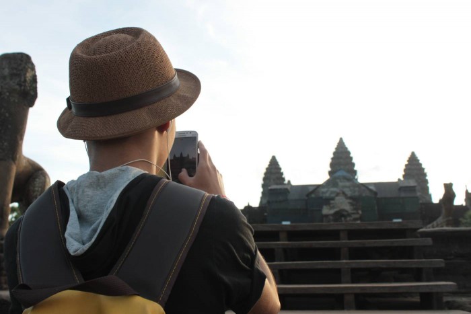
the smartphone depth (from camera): 195 centimetres
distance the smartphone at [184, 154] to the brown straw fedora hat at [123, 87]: 21 centimetres
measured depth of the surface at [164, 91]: 187 centimetres
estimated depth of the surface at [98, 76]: 186 centimetres
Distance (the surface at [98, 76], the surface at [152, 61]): 12 centimetres
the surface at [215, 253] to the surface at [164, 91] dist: 37 centimetres
